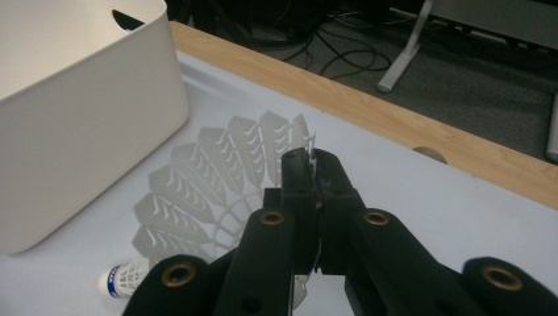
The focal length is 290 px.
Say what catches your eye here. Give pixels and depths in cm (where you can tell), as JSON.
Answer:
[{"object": "white bin", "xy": [73, 99], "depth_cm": 22.5}, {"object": "wooden strip", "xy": [395, 124], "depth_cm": 42.0}, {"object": "white shuttlecock", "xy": [220, 174]}]

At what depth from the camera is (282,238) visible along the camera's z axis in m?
0.065

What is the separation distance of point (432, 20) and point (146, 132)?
200.2cm

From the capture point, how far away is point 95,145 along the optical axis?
10.39 inches

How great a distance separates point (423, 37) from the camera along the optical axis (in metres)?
1.705

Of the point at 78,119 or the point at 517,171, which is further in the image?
the point at 517,171

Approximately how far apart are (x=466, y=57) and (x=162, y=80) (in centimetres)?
183.5

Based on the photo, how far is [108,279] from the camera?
232mm

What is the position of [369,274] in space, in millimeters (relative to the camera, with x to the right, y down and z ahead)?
(20, 26, 62)

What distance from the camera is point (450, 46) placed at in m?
1.668

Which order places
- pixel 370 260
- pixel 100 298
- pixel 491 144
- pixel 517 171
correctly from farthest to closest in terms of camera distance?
pixel 491 144
pixel 517 171
pixel 100 298
pixel 370 260

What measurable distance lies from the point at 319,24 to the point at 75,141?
177.4 centimetres

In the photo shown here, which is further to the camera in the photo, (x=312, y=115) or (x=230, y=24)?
(x=230, y=24)

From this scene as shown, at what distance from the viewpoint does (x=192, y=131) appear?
37.1cm

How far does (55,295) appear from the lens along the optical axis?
0.247m

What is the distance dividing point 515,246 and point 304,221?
0.322m

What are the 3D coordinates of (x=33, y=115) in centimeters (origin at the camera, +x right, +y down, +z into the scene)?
(-17.8, -3.1, 20.6)

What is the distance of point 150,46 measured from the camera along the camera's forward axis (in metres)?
0.263
